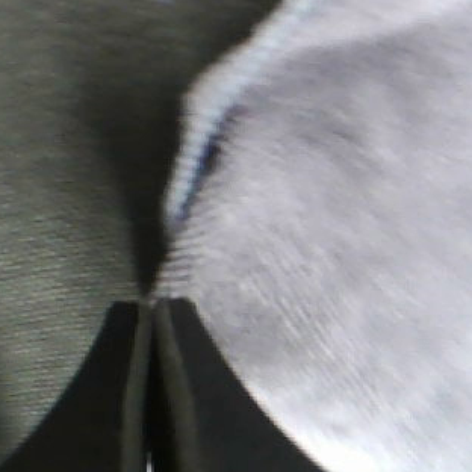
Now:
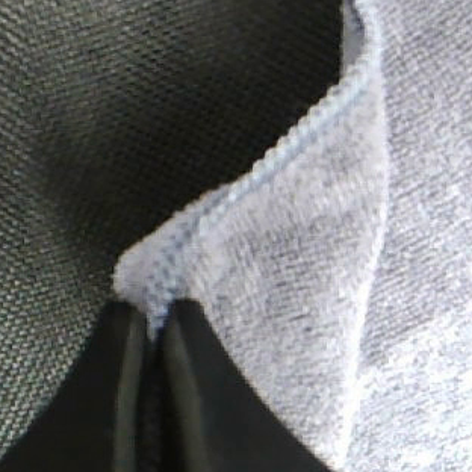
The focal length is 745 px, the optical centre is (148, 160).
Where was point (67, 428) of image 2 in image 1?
on the gripper
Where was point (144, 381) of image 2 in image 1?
on the gripper
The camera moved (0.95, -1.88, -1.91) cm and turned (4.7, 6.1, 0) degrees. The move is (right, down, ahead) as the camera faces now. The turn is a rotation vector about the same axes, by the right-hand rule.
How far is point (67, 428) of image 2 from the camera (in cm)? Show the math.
In image 1: it moves with the camera, so can't triangulate
Depth ≈ 8.1 cm
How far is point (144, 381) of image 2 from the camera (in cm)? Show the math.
In image 1: it moves with the camera, so can't triangulate
Depth ≈ 10.0 cm
